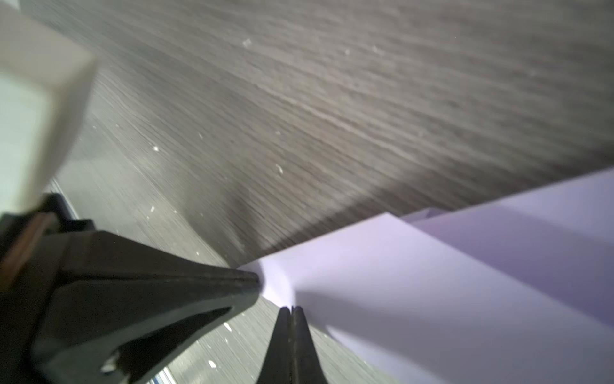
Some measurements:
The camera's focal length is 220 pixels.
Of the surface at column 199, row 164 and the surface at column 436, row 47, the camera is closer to the surface at column 436, row 47.
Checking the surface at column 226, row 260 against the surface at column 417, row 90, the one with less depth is the surface at column 417, row 90.
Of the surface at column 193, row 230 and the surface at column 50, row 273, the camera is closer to the surface at column 50, row 273.
